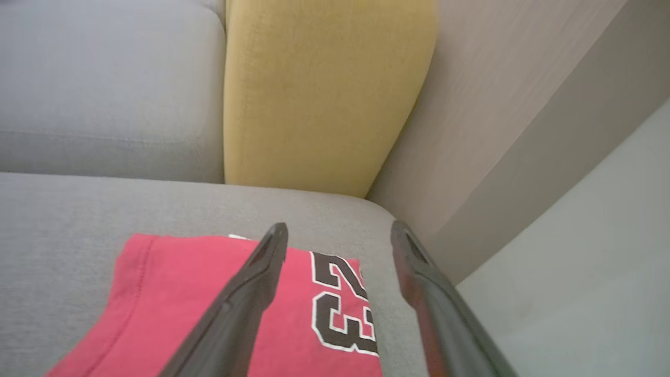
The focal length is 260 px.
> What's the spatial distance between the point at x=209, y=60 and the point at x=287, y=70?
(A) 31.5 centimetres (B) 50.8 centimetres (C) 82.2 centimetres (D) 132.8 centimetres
B
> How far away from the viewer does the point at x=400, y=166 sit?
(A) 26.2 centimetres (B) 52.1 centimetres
B
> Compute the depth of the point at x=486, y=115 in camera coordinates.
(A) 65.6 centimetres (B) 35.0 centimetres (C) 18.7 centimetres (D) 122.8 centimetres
B
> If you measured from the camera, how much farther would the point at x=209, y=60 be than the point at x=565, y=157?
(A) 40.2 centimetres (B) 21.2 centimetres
A
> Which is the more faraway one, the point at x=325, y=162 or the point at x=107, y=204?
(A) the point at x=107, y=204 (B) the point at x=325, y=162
B
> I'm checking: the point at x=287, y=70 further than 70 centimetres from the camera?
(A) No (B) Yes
A
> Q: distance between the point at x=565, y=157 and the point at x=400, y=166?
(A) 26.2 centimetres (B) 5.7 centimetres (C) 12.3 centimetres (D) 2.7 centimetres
A
